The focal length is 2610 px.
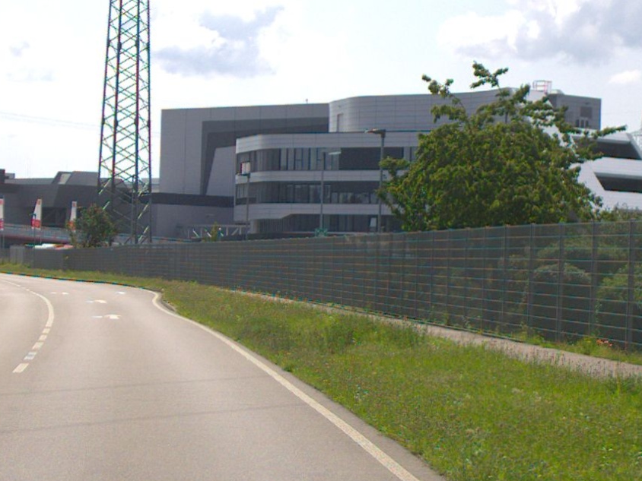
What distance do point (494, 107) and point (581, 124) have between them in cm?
470

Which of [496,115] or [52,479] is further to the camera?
[496,115]

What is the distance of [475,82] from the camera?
207 feet

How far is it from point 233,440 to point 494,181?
131ft

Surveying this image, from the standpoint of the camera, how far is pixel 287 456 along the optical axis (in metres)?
19.7

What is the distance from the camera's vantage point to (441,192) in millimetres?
66392

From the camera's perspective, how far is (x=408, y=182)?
67373 mm

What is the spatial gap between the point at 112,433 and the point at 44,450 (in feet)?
6.47

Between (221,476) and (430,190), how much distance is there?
4864cm

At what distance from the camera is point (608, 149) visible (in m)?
66.5

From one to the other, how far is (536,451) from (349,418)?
5.24m

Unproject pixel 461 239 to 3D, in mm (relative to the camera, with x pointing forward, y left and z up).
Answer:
(58654, -3140, 19)

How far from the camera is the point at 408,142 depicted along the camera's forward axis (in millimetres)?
70973

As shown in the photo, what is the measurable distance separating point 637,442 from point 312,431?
320 centimetres

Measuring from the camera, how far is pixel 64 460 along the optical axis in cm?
1895

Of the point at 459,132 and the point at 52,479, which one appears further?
the point at 459,132

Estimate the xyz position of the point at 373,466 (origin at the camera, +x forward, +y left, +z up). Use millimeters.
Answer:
(18866, -377, -1627)

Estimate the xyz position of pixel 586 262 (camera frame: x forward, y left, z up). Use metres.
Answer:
(44.33, -4.46, -0.38)

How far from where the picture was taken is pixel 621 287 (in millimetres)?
41778

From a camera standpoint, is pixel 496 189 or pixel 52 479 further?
pixel 496 189

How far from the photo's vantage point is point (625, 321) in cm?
4109
